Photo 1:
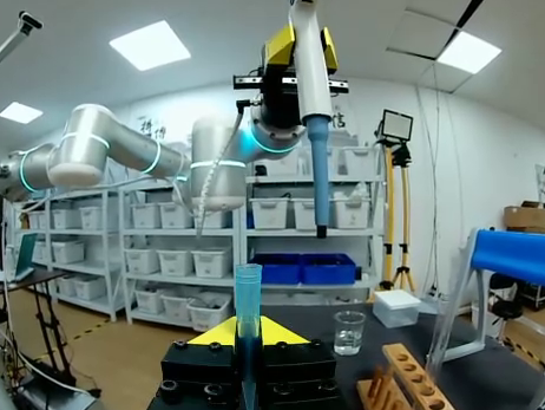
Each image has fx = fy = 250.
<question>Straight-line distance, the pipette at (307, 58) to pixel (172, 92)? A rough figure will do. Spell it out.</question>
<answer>Three hundred seven centimetres.</answer>
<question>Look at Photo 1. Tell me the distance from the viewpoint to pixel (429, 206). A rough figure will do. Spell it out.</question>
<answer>Two hundred thirty-four centimetres.</answer>
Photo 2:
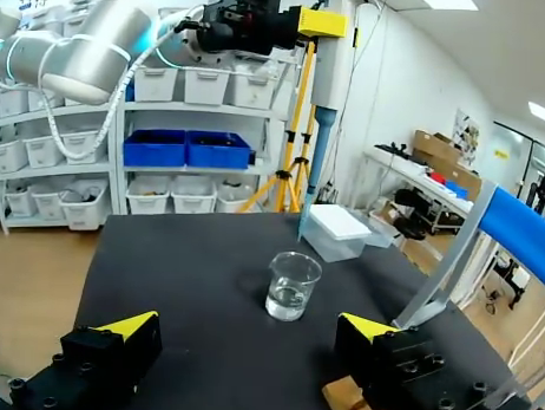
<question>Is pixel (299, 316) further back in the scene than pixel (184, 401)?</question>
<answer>Yes.</answer>
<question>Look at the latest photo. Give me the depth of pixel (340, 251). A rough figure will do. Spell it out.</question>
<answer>Forty-eight centimetres.</answer>
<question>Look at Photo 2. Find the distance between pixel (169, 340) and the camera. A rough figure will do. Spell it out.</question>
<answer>Twenty-six centimetres.</answer>
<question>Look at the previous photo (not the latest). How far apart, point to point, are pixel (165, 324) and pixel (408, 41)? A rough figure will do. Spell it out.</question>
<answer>Three hundred fifty-nine centimetres.</answer>
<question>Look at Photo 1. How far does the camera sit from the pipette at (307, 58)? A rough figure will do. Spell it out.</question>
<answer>Seventeen centimetres.</answer>
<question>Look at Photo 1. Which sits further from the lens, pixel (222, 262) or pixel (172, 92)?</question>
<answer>Pixel (172, 92).</answer>
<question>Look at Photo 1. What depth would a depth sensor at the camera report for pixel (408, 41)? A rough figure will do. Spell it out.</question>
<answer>One hundred seventy centimetres.</answer>
